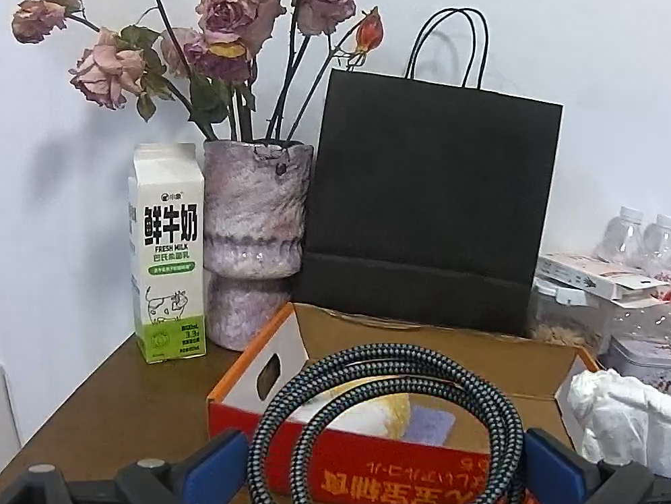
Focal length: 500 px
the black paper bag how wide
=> 25.1 cm
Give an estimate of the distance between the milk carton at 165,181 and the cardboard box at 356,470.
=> 33.7 cm
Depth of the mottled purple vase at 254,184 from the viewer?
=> 49.5 cm
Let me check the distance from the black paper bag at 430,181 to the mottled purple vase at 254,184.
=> 18.3 cm
